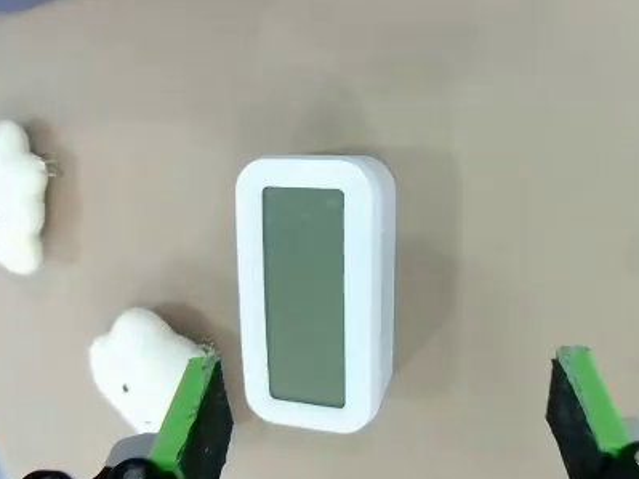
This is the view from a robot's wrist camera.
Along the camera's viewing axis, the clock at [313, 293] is 10.7in out.
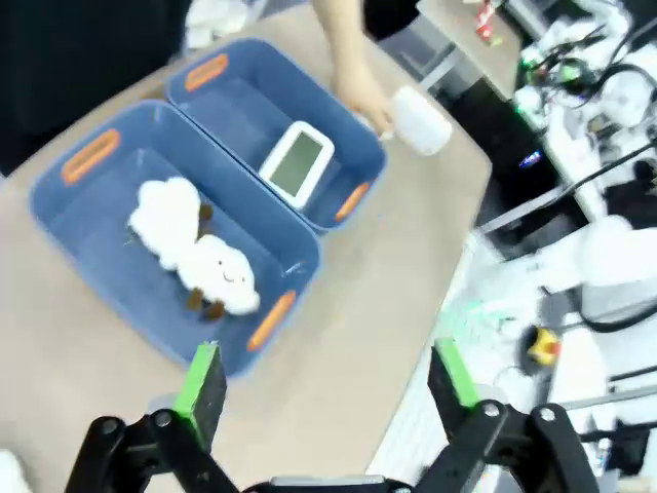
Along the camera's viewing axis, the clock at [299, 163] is 19.0in out.
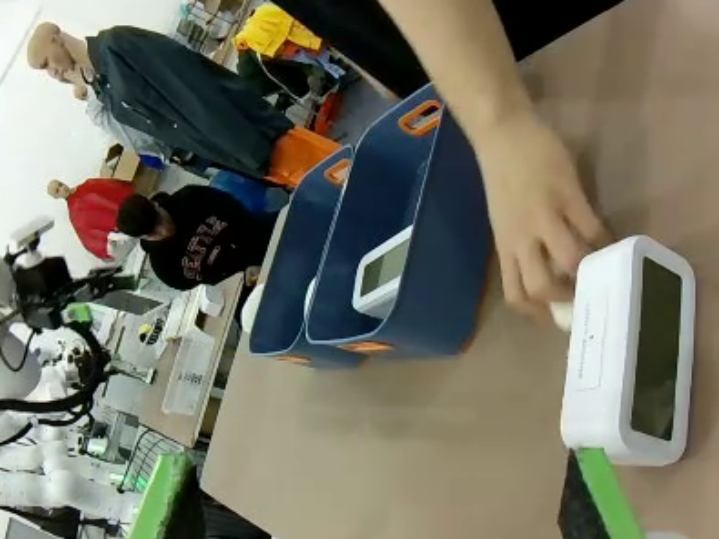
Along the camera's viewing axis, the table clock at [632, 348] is 14.0in out.
